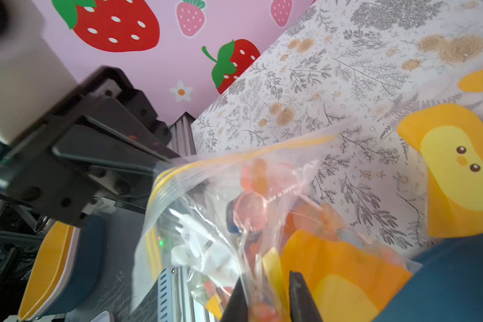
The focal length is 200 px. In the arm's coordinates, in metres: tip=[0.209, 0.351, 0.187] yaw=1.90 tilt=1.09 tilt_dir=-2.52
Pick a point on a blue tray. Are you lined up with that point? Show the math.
Blue tray: at (477, 303)
Going straight down, the gripper lands at: (346, 297)
Error right in the image ≈ 0.109 m
Error up in the image ≈ -0.005 m
Image right, in the arm's axes = (cos(yaw), sin(yaw)) = (cos(1.90), sin(1.90)) = (-0.323, 0.946)
Image up, in the arm's axes = (-sin(yaw), cos(yaw)) = (-0.946, -0.323)
Move = error right × image right + error up × image up = 0.109 × (-0.323, 0.946) + (-0.005) × (-0.946, -0.323) = (-0.030, 0.105) m
Goal = tip + move = (0.209, 0.351) + (-0.030, 0.105) = (0.179, 0.456) m
Length of the move = √((-0.030)² + 0.105²) = 0.109 m
Lined up (within 0.02 m)? 0.109 ≥ 0.02, so no
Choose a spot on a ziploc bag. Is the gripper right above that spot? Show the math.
Ziploc bag: at (477, 121)
Going straight down, the gripper lands at: (346, 297)
Error right in the image ≈ 0.162 m
Error up in the image ≈ 0.140 m
Image right, in the arm's axes = (cos(yaw), sin(yaw)) = (cos(1.90), sin(1.90)) = (-0.323, 0.946)
Image up, in the arm's axes = (-sin(yaw), cos(yaw)) = (-0.946, -0.323)
Move = error right × image right + error up × image up = 0.162 × (-0.323, 0.946) + 0.140 × (-0.946, -0.323) = (-0.185, 0.108) m
Goal = tip + move = (0.209, 0.351) + (-0.185, 0.108) = (0.024, 0.459) m
Length of the move = √((-0.185)² + 0.108²) = 0.214 m
Lined up (within 0.02 m)? 0.214 ≥ 0.02, so no
